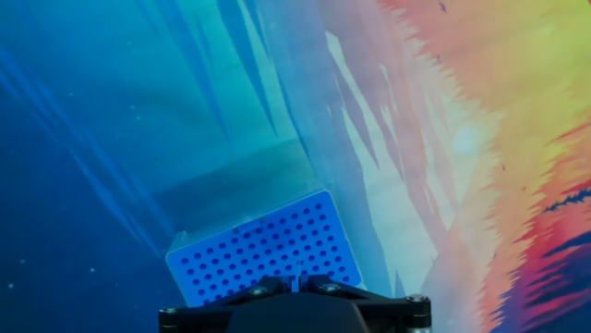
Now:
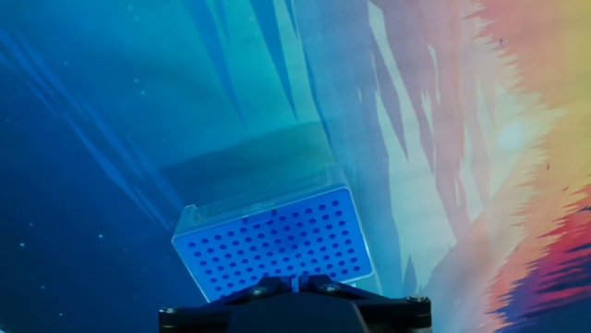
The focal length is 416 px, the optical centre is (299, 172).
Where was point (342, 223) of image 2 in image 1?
[326, 228]
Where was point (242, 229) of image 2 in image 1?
[233, 240]
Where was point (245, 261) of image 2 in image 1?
[237, 276]
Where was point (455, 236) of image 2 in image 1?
[435, 246]
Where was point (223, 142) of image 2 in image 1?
[211, 163]
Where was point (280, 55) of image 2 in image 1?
[257, 79]
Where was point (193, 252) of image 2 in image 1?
[186, 270]
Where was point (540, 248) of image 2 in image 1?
[517, 254]
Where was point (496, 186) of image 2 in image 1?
[462, 190]
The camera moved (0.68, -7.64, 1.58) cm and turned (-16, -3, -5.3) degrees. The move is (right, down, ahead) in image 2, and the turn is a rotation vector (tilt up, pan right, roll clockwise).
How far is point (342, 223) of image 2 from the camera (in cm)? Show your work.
In image 1: (326, 228)
Lens distortion: small
With the camera's turn undone = (326, 228) rotated by (16, 3, 5.3) degrees = (348, 115)
Shift in y = 115 - 223 = -108 px
Pixels from centre = 115 - 172 = -57 px
Depth = (focal length × move down - pixels from centre × move ahead) / shift = (416 × (-7.64) - (-57) × 1.58) / (-108) = (-3178.24 - (-90.06)) / (-108) = -3088.18 / (-108) = 28.6 cm
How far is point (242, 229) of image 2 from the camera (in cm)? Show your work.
In image 1: (233, 240)
Lens distortion: small
With the camera's turn undone = (233, 240) rotated by (16, 3, 5.3) degrees = (255, 118)
Shift in y = 118 - 229 = -111 px
Pixels from centre = 118 - 172 = -54 px
Depth = (focal length × move down - pixels from centre × move ahead) / shift = (416 × (-7.64) - (-54) × 1.58) / (-111) = (-3178.24 - (-85.32)) / (-111) = -3092.92 / (-111) = 27.9 cm
